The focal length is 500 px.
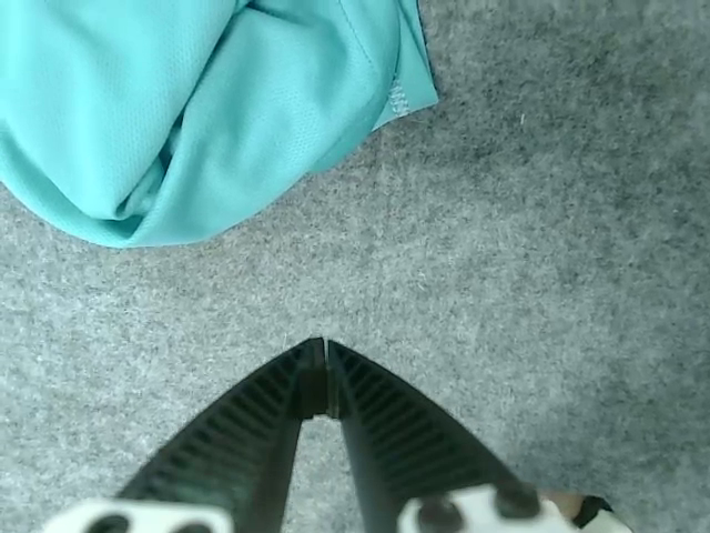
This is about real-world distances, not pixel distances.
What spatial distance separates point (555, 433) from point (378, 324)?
0.096 metres

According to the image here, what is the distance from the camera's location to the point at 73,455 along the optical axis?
0.845 ft

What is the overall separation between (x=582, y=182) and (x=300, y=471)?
0.186m

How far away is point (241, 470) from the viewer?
0.087 meters

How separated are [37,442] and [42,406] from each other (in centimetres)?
2.2

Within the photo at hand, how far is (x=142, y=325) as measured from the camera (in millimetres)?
235

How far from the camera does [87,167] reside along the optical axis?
16.0 cm

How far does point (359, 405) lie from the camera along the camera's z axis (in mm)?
106

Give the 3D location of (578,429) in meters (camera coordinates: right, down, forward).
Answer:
(0.103, 0.074, 0.231)

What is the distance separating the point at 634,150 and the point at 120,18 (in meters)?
0.189

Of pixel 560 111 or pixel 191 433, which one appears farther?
pixel 560 111

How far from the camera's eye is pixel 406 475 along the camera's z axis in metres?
0.086

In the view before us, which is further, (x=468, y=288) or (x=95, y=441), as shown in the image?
(x=95, y=441)

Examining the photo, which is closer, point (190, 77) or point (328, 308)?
point (190, 77)

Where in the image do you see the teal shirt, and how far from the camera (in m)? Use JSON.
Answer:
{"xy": [212, 111], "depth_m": 0.166}

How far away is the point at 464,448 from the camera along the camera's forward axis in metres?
0.092

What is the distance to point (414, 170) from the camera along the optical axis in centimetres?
20.7

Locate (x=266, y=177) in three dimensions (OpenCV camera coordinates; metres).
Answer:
(-0.031, -0.033, 0.182)
